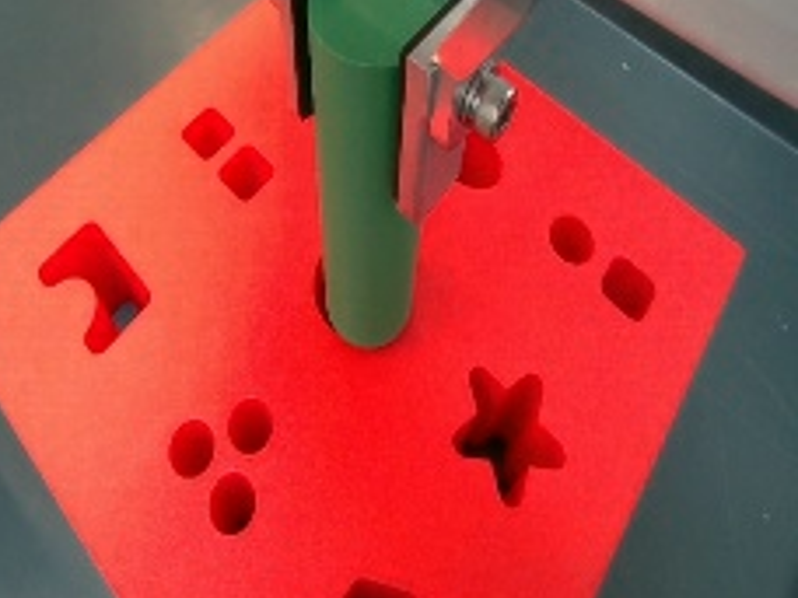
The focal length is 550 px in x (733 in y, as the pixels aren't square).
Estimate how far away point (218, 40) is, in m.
0.264
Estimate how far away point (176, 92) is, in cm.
24.9
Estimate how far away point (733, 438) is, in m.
0.238
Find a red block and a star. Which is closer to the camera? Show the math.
Red block: at (243, 480), depth ≈ 18.0 cm
Star: at (505, 431), depth ≈ 21.9 cm
Depths: 18.0 < 21.9
Closer to the camera: red block
